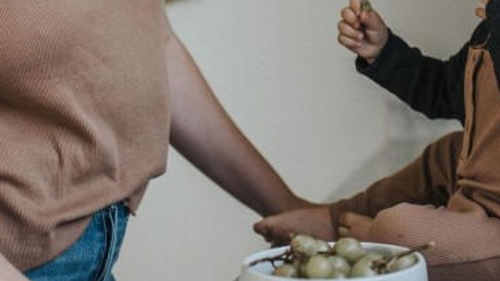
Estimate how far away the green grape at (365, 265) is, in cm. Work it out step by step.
Opposite edges: (349, 272), (386, 262)
Physical size ≈ 3.2 cm
Size in the image = sqrt((386 - 349)^2 + (272 - 262)^2) = 38 px
Focal length ≈ 1030 px
Depth = focal length * physical size / size in the image = 1030 * 3.2 / 38 = 86.7 cm
